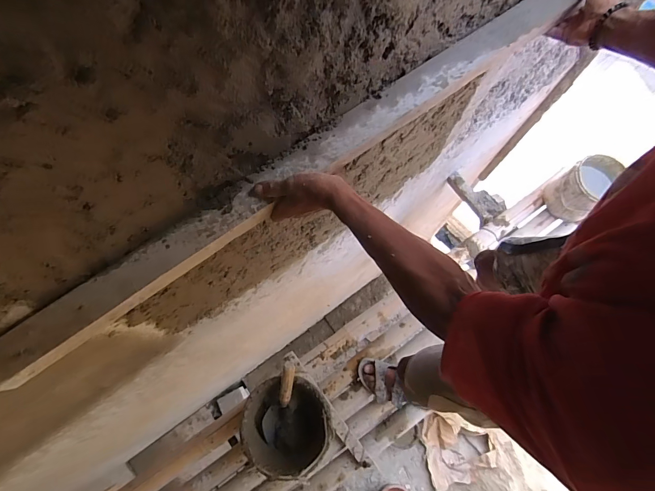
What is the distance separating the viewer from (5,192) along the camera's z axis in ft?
1.02

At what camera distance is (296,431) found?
41.81 inches

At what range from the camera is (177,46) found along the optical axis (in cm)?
30.6

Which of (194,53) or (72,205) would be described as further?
(72,205)

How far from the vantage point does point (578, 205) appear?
129.0 centimetres

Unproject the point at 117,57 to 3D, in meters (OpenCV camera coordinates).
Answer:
(-0.163, -0.145, 0.278)

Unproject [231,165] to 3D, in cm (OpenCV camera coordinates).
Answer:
(-12.8, -10.7, 48.0)

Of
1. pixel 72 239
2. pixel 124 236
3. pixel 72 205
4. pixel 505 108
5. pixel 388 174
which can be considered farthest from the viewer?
pixel 505 108

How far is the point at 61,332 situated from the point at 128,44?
382 millimetres

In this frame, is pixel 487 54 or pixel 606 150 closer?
pixel 487 54

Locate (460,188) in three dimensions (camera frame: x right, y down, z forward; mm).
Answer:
(559, -242, 1514)

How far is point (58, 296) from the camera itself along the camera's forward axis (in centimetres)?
47.7

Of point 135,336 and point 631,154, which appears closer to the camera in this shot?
point 135,336

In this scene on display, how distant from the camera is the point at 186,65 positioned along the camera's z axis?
0.33 meters

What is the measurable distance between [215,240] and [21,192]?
0.22 meters

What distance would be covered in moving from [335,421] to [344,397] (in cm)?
7.7

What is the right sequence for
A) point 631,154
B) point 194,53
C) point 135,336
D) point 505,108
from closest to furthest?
point 194,53
point 135,336
point 505,108
point 631,154

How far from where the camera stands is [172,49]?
0.998 ft

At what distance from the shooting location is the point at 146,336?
81.4 cm

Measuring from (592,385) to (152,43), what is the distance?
0.37m

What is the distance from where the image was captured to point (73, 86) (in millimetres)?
273

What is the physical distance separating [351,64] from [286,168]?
0.540 ft

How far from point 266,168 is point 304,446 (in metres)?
0.86
